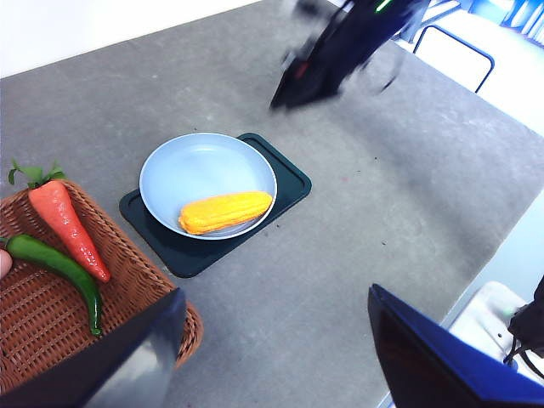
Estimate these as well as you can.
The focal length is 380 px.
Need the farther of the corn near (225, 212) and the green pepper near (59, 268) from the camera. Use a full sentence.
Comparing the green pepper near (59, 268) and the corn near (225, 212), the more distant object is the corn.

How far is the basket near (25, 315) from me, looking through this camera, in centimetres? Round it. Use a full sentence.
The basket near (25, 315) lies at roughly 44 centimetres from the camera.

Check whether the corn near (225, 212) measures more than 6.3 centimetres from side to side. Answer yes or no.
no

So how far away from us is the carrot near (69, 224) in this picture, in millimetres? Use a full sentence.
Looking through the camera, the carrot near (69, 224) is about 469 millimetres away.

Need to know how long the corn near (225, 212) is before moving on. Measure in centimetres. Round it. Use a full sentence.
From one end to the other, the corn near (225, 212) is roughly 14 centimetres.

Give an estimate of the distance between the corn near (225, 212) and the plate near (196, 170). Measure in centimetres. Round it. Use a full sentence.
The Euclidean distance from the corn near (225, 212) to the plate near (196, 170) measures 12 centimetres.

